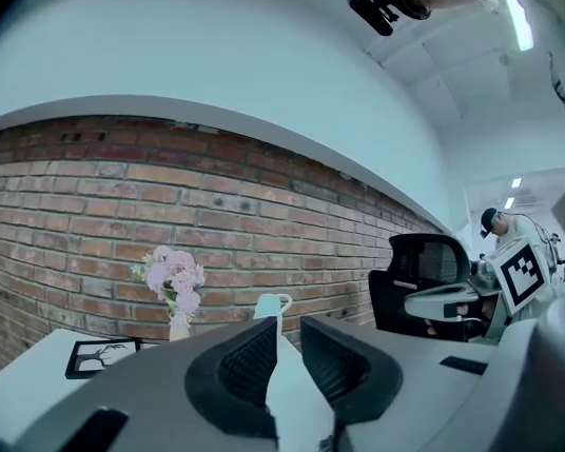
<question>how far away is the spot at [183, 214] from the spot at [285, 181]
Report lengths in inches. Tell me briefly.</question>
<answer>Looks like 13.8 in.</answer>
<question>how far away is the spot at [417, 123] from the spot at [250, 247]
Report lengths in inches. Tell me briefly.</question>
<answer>Looks like 73.1 in.</answer>
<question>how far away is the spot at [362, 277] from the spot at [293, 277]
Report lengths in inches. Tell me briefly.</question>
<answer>Looks like 15.6 in.</answer>
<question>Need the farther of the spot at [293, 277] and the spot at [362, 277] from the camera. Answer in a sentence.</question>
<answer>The spot at [362, 277] is farther.</answer>
